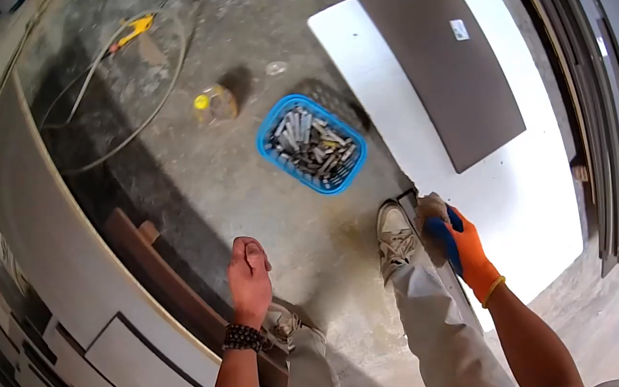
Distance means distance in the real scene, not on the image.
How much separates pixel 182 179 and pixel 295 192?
345 millimetres

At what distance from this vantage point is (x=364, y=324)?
0.944 meters

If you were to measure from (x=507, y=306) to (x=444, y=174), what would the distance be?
451 millimetres

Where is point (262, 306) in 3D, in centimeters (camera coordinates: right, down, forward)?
(-7.5, 16.7, 41.7)

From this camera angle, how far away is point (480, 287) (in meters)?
0.401

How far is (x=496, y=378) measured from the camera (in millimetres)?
347

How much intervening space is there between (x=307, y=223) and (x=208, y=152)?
35.8cm

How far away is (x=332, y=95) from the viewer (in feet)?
2.579

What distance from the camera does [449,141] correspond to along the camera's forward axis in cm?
70.4

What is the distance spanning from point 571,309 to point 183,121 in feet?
6.472

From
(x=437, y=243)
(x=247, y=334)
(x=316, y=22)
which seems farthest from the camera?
(x=316, y=22)

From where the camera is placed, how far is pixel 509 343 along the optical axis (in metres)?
0.317

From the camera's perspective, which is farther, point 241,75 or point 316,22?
point 241,75

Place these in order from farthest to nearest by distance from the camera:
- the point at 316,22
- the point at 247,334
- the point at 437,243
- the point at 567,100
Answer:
the point at 567,100, the point at 316,22, the point at 437,243, the point at 247,334

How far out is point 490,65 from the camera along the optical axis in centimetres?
65.5

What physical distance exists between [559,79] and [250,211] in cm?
117.4

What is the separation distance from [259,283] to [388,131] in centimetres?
48.8

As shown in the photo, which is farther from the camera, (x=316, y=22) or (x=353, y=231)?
(x=353, y=231)

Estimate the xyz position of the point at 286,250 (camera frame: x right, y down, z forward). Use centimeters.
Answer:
(-7.0, 17.1, 87.5)

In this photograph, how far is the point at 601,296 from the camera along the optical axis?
1026 millimetres

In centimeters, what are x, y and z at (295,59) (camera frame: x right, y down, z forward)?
(-5.2, -37.6, 76.4)

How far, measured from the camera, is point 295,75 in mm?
772
